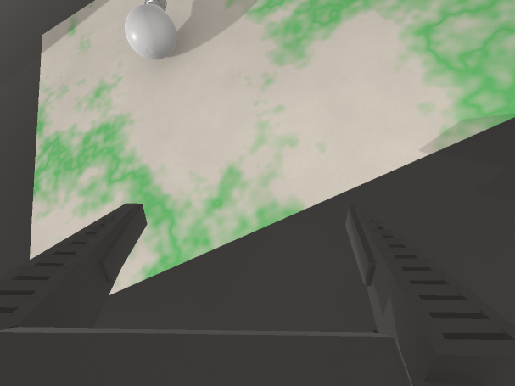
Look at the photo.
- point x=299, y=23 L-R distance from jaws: 2.4 cm right
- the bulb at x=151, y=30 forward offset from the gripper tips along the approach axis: 12.5 cm
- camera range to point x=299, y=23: 18.4 cm
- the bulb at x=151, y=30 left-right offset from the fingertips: 6.5 cm left
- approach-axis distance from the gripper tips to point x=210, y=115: 8.9 cm
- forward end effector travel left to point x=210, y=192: 4.9 cm
